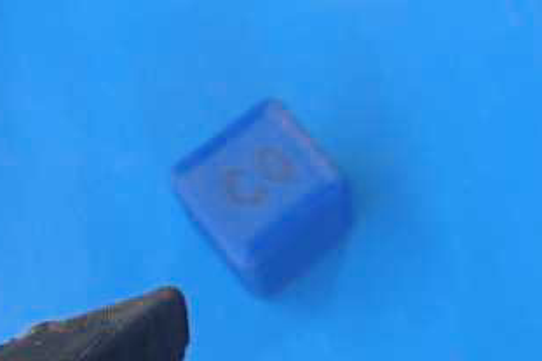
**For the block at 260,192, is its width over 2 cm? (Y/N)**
Y.

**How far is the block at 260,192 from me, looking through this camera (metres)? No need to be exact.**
0.34

